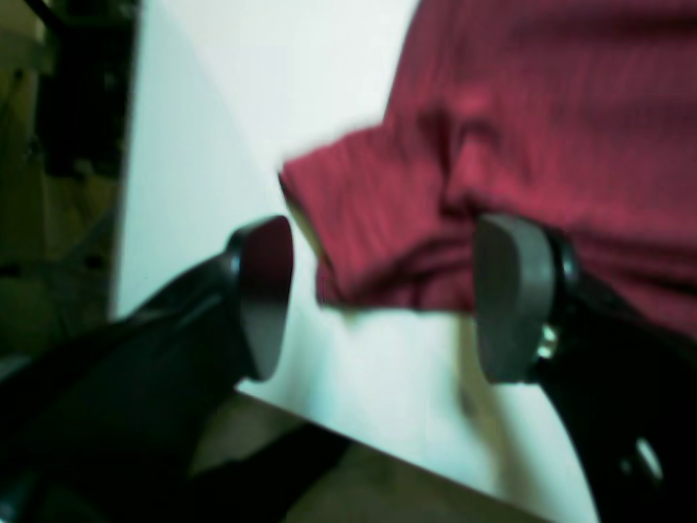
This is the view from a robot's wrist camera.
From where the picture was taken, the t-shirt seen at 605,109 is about 5.1 inches away.
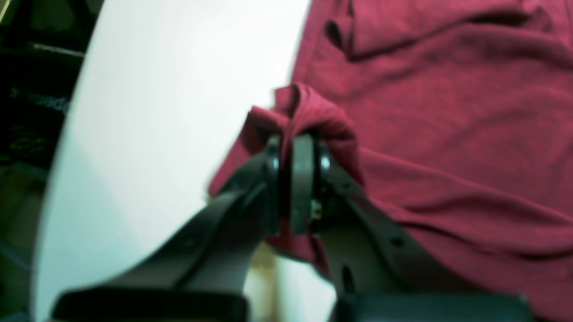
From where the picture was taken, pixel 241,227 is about 3.0 inches away.
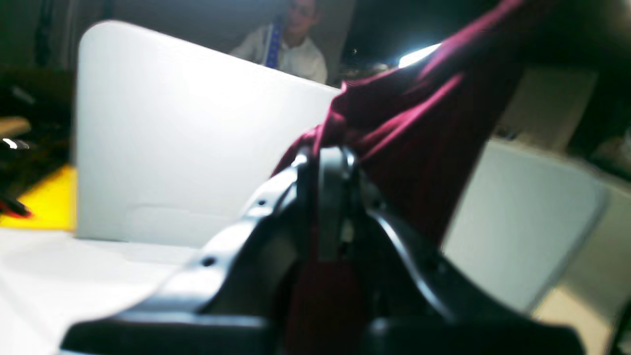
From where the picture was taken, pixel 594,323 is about 29.8 inches away.
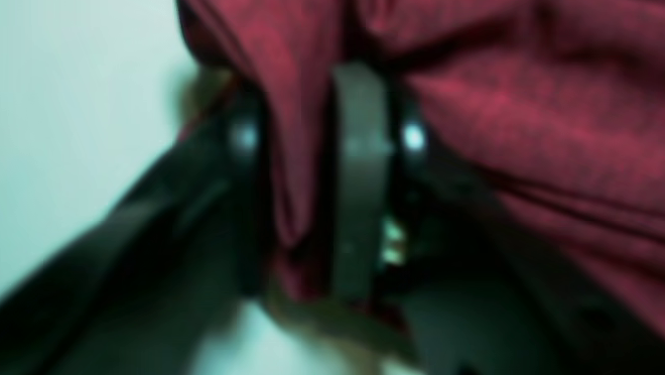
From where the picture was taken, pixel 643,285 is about 4.6 inches away.
